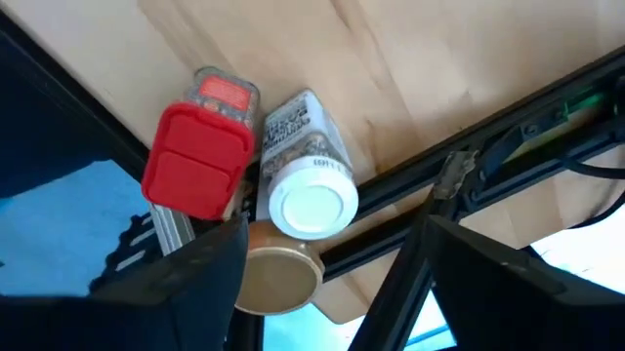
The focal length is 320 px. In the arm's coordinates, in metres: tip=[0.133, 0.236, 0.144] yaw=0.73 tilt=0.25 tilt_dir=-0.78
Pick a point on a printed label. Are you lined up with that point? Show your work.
Printed label: pixel (288, 124)
Spot straight below the gripper: (324, 79)
Gap right in the picture ≈ -0.025 m
Gap up in the picture ≈ -0.013 m
Picture right, in the arm's axes = (cos(yaw), sin(yaw)) = (cos(0.73), sin(0.73)) = (0.745, 0.667)
Picture up, in the arm's axes = (-sin(yaw), cos(yaw)) = (-0.667, 0.745)
Move = gap right × picture right + gap up × picture up = -0.025 × (0.745, 0.667) + (-0.013) × (-0.667, 0.745) = (-0.010, -0.026) m
New position = tip + move = (0.133, 0.236) + (-0.010, -0.026) = (0.123, 0.210) m
Length of the move = √((-0.010)² + (-0.026)²) = 0.028 m
Lined up (within 0.02 m)? 0.028 ≥ 0.02, so no
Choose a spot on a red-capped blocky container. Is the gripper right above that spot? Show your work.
Red-capped blocky container: pixel (199, 155)
Spot straight below the gripper: (324, 79)
Gap right in the picture ≈ -0.074 m
Gap up in the picture ≈ -0.015 m
Picture right, in the arm's axes = (cos(yaw), sin(yaw)) = (cos(0.73), sin(0.73)) = (0.745, 0.667)
Picture up, in the arm's axes = (-sin(yaw), cos(yaw)) = (-0.667, 0.745)
Move = gap right × picture right + gap up × picture up = -0.074 × (0.745, 0.667) + (-0.015) × (-0.667, 0.745) = (-0.045, -0.061) m
New position = tip + move = (0.133, 0.236) + (-0.045, -0.061) = (0.088, 0.175) m
Length of the move = √((-0.045)² + (-0.061)²) = 0.076 m
Lined up (within 0.02 m)? 0.076 ≥ 0.02, so no
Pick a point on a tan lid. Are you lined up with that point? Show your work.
Tan lid: pixel (280, 275)
Spot straight below the gripper: (324, 79)
Gap right in the picture ≈ -0.029 m
Gap up in the picture ≈ -0.082 m
Picture right, in the arm's axes = (cos(yaw), sin(yaw)) = (cos(0.73), sin(0.73)) = (0.745, 0.667)
Picture up, in the arm's axes = (-sin(yaw), cos(yaw)) = (-0.667, 0.745)
Move = gap right × picture right + gap up × picture up = -0.029 × (0.745, 0.667) + (-0.082) × (-0.667, 0.745) = (0.033, -0.080) m
New position = tip + move = (0.133, 0.236) + (0.033, -0.080) = (0.166, 0.156) m
Length of the move = √(0.033² + (-0.080)²) = 0.087 m
Lined up (within 0.02 m)? 0.087 ≥ 0.02, so no
